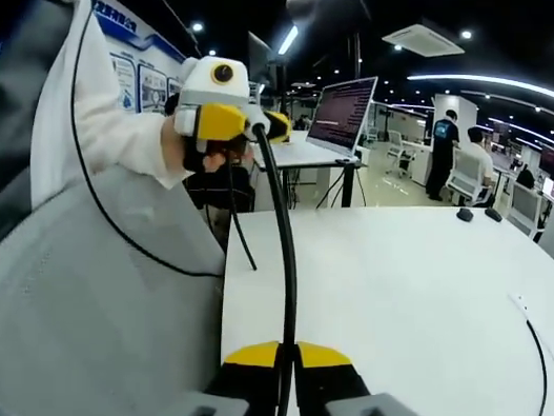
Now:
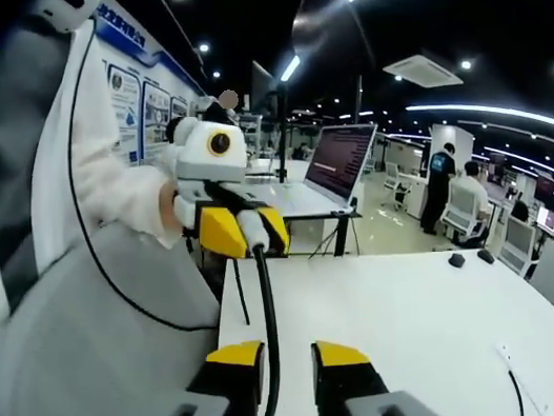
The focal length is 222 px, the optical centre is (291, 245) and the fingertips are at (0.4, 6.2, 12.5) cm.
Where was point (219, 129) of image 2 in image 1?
[221, 61]
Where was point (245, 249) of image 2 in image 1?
[244, 124]
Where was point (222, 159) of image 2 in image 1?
[225, 88]
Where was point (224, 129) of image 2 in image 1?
[227, 62]
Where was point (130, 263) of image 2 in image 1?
[130, 203]
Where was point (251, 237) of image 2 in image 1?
[252, 117]
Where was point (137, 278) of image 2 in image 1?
[137, 217]
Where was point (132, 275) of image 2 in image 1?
[132, 214]
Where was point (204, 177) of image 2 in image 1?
[208, 102]
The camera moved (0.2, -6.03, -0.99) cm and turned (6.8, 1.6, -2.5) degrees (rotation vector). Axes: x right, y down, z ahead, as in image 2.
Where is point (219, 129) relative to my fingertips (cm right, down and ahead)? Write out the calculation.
In image 1: (221, 61)
Lens distortion: too large to triangulate
Depth by eye ≈ 20.4 cm
Right of the camera ≈ -7.7 cm
Down from the camera ≈ -12.3 cm
Offset = (right, down, depth) − fingertips = (-7.7, -12.3, 20.4) − (0.4, 6.2, 12.5) = (-8.1, -18.5, 7.9) cm
Between the fingers? no
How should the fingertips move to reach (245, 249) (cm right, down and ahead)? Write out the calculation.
In image 1: (244, 124)
Lens distortion: too large to triangulate
Depth by eye ≈ 14.0 cm
Right of the camera = (x − centre x) × depth / focal length = (245 − 291) × 14.0 / 222 = -2.9 cm
Down from the camera = (y − centre y) × depth / focal length = (249 − 245) × 14.0 / 222 = 0.3 cm
Offset = (right, down, depth) − fingertips = (-2.9, 0.3, 14.0) − (0.4, 6.2, 12.5) = (-3.3, -5.9, 1.5) cm
Between the fingers? no
